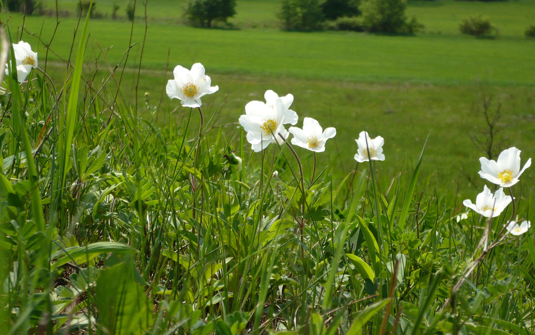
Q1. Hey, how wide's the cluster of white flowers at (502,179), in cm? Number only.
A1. 6.3

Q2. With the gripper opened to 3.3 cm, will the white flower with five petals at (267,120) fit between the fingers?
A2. no

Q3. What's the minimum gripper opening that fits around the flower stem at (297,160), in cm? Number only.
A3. 0.2

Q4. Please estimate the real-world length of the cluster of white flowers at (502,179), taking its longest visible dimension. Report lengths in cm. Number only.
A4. 8.9

